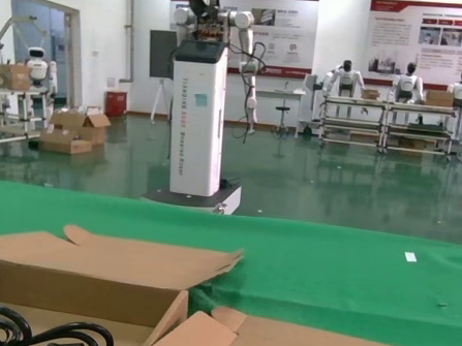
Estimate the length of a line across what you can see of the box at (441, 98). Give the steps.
Actual size ≈ 36.6 cm
Opposite edges: (425, 97), (453, 100)
Size in pixels = √((453 - 425)² + (100 - 97)²) = 28 px
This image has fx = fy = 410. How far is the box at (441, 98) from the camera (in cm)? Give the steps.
Depth = focal length × actual size / size in pixels = 410 × 36.6 / 28 = 535.9 cm
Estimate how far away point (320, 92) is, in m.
6.131
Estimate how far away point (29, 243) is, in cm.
58.1
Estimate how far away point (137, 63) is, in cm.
676.8
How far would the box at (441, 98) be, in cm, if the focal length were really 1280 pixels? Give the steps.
Depth = focal length × actual size / size in pixels = 1280 × 36.6 / 28 = 1673.1 cm
